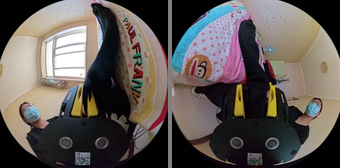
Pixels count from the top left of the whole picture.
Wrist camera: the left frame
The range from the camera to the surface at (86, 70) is 1508 mm.
